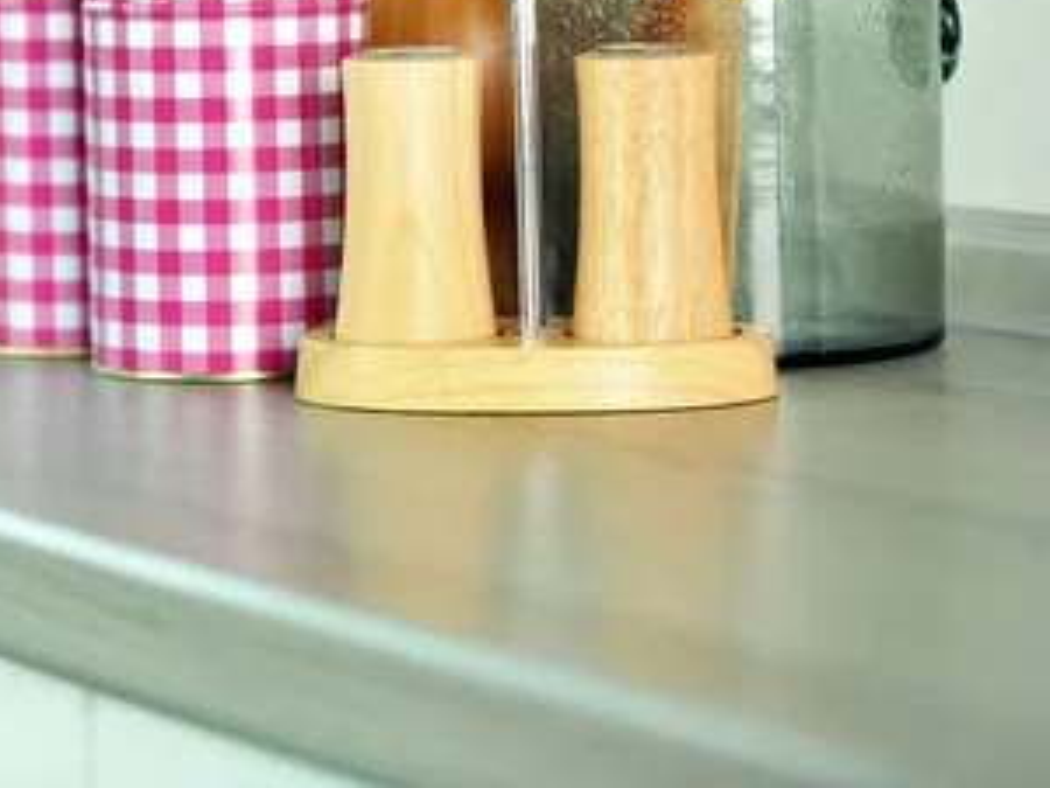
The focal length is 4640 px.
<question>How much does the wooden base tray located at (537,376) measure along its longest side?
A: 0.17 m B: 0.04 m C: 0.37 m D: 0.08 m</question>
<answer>A</answer>
